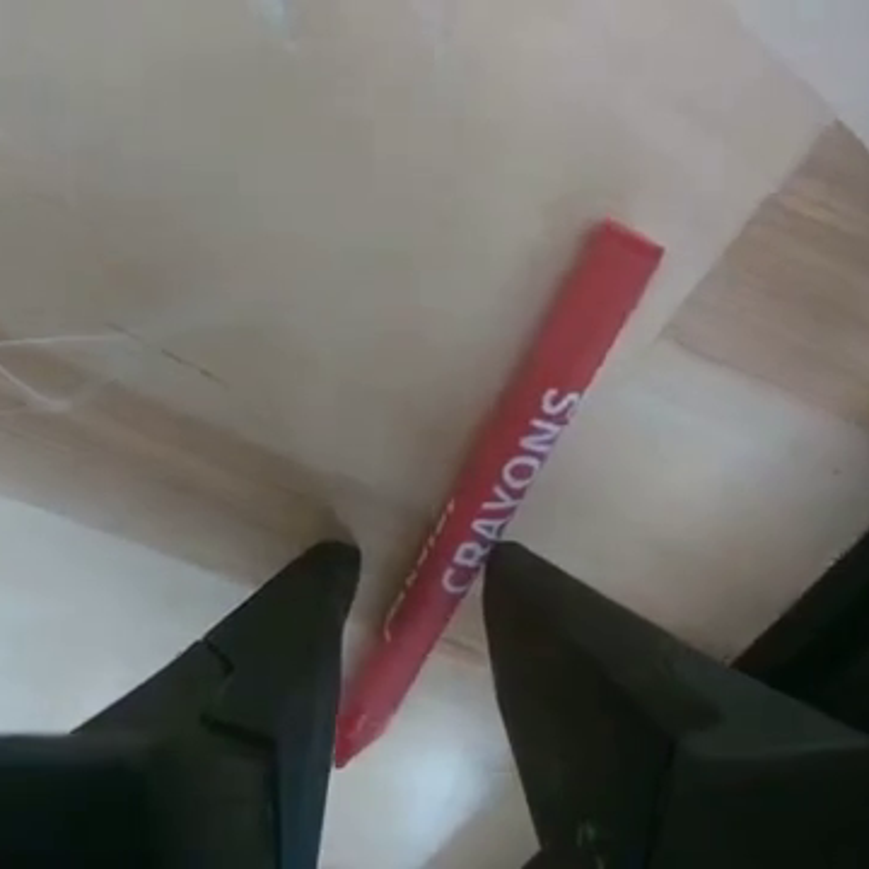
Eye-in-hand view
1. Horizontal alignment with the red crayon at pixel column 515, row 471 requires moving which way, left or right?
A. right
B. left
A.
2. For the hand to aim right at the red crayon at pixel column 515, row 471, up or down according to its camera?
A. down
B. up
B.
